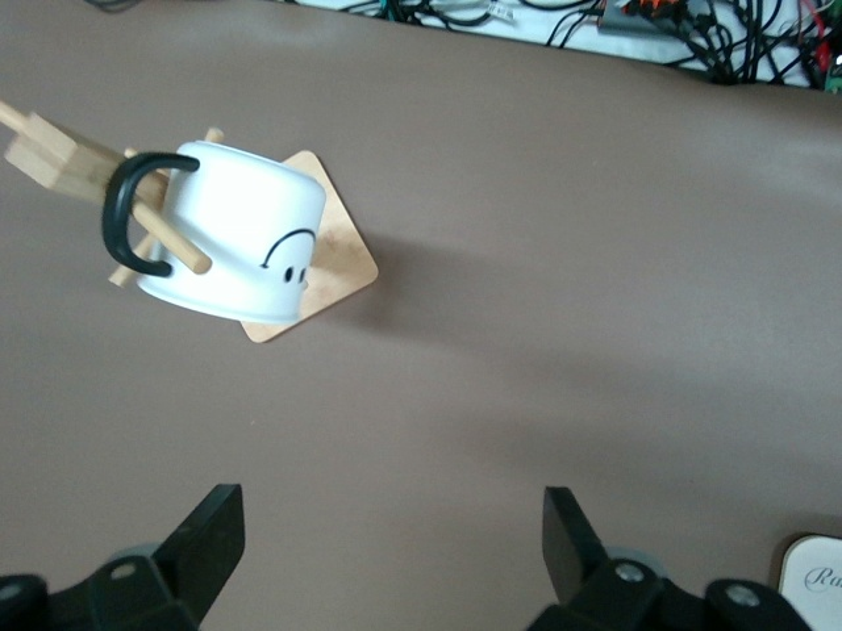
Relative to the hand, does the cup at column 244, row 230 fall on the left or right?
Confirmed: left.

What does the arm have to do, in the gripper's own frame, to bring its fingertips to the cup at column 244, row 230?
The gripper should go 8.8 centimetres to the left, 10.1 centimetres up and 12.1 centimetres forward.

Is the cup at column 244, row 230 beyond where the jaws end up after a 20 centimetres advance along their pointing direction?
No.

